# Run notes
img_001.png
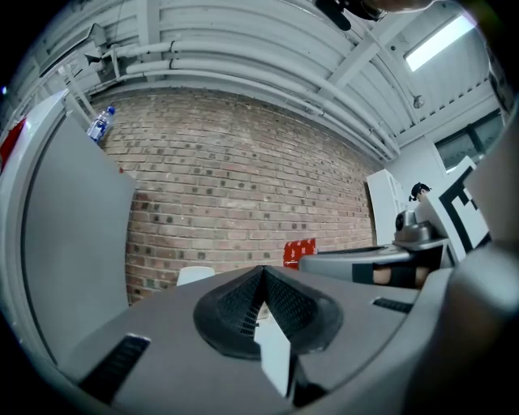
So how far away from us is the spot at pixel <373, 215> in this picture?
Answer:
about 119.8 centimetres
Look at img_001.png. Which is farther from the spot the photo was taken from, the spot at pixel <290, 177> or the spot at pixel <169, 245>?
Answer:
the spot at pixel <290, 177>
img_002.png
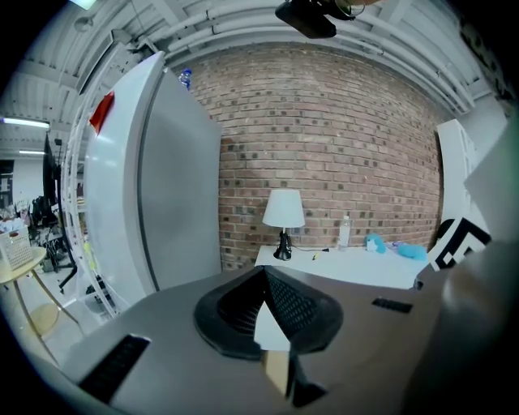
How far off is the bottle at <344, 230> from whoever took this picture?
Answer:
about 65.8 centimetres
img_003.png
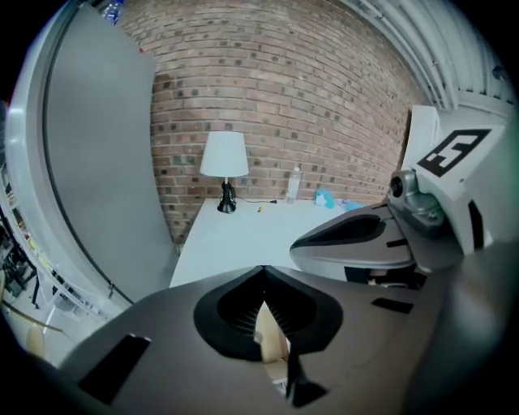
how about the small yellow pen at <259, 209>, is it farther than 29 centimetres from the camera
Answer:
yes
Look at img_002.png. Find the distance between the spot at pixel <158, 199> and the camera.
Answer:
about 30.3 centimetres
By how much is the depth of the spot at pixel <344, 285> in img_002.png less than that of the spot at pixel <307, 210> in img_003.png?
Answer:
66.3 centimetres
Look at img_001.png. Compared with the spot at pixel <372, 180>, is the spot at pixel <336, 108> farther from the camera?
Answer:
no
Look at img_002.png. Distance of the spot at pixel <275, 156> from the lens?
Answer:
about 72.4 centimetres
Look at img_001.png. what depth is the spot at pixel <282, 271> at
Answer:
about 9.5 centimetres
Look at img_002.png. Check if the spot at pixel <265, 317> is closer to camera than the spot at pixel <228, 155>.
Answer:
yes
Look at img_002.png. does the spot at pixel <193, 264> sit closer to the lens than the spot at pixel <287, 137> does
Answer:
yes
